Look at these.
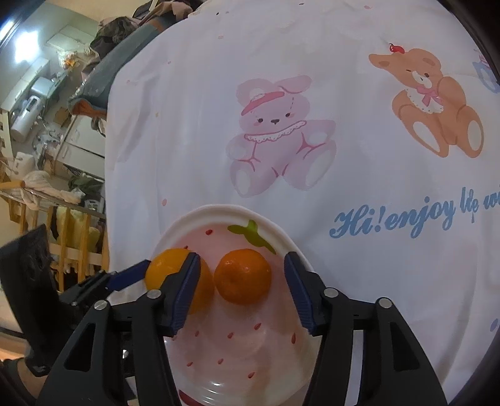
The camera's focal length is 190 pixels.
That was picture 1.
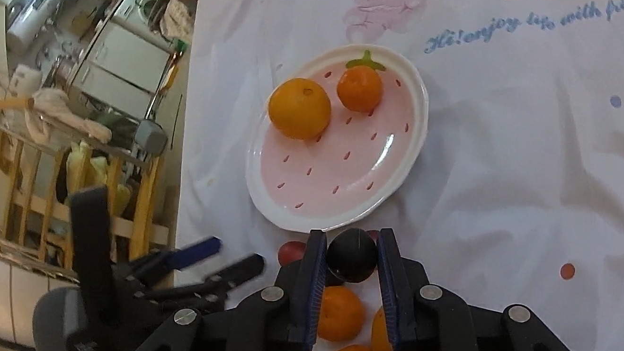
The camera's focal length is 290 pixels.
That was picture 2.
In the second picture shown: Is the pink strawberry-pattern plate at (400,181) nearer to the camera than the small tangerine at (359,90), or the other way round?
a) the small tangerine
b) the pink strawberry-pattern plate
b
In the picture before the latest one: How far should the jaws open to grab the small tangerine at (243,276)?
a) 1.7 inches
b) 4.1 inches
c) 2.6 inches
a
